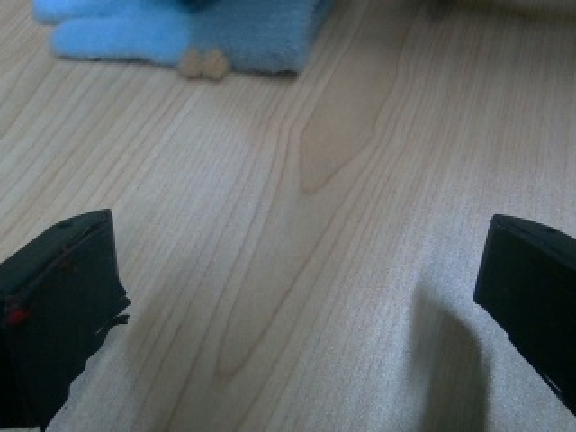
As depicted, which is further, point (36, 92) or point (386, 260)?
point (36, 92)

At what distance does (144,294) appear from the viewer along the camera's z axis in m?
0.10

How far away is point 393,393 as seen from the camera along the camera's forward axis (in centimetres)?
9.5

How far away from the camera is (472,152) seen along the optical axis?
133 millimetres

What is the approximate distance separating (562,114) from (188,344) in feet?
0.48

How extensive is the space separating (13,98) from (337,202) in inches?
5.06

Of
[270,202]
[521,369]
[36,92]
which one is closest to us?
[521,369]

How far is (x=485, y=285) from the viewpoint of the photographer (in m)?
0.09

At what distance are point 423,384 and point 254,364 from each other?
1.63 inches

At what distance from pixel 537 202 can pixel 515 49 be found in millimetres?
72

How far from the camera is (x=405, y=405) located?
94mm

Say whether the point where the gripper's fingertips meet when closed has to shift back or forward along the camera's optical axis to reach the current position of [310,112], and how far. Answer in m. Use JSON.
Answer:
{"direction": "forward", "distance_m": 0.026}

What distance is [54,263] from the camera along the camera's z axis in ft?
0.22

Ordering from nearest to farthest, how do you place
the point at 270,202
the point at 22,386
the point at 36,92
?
the point at 22,386 → the point at 270,202 → the point at 36,92

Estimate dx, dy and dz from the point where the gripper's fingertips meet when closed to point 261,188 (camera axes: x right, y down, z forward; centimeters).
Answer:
(-1.0, -1.6, 1.0)

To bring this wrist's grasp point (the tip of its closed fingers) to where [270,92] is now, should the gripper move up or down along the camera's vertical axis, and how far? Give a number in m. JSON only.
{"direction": "up", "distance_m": 0.053}

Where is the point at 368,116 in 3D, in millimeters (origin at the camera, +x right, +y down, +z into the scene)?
(28, -35, 140)

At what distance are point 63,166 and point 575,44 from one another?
0.20 m

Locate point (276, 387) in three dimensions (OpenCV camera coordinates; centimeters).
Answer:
(-0.3, 4.2, 9.5)

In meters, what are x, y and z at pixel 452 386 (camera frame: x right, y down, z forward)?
(0.040, 0.041, 0.097)

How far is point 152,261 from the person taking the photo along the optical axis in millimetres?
110

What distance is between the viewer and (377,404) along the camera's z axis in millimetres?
94

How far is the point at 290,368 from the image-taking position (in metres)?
0.10

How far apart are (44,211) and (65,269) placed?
62 millimetres

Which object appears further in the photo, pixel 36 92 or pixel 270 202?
pixel 36 92

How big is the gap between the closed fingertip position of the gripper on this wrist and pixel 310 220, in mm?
9

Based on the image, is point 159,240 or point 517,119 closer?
point 159,240
